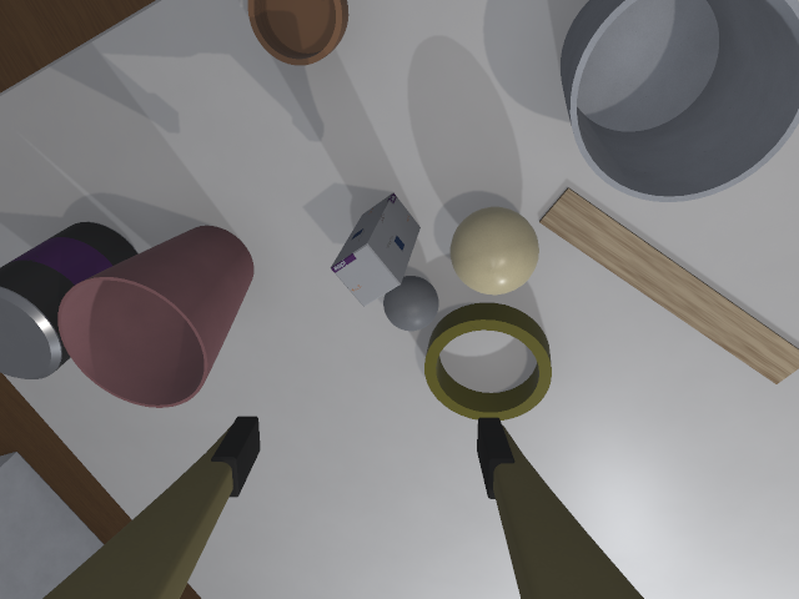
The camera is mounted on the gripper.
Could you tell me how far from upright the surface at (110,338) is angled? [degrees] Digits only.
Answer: 8
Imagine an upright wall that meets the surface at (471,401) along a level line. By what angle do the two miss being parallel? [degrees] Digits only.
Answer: 0
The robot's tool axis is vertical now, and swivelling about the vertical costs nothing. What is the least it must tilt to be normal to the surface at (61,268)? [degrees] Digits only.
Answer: 90
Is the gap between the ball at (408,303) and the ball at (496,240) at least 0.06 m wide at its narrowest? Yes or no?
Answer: no
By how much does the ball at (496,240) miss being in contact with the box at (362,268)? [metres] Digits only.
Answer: 0.02
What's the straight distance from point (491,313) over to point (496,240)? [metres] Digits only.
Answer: 0.08
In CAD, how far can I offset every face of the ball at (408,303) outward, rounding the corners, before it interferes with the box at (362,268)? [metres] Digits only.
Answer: 0.02
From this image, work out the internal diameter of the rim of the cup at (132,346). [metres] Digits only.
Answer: 0.09
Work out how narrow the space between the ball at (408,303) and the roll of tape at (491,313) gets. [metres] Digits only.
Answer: 0.01
